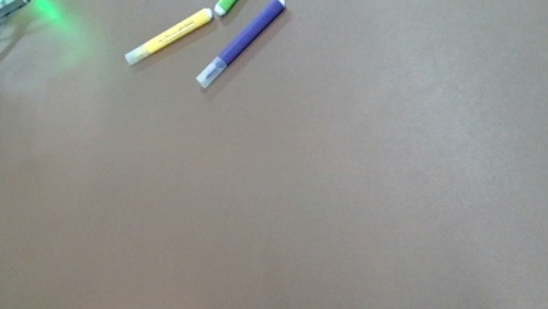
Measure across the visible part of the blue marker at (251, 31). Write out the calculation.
Actual size ≈ 13.1 cm
Opposite edges: (199, 84), (283, 0)
Size in pixels = √((283 - 199)² + (84 - 0)²) = 119 px
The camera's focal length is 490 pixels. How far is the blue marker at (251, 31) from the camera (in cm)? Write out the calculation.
Distance = focal length × actual size / size in pixels = 490 × 13.1 / 119 = 53.9 cm
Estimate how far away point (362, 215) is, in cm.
36.7
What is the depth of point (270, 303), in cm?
36.8
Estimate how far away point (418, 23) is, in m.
0.436
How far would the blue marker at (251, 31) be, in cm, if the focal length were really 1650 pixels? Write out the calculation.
Distance = focal length × actual size / size in pixels = 1650 × 13.1 / 119 = 181.6 cm
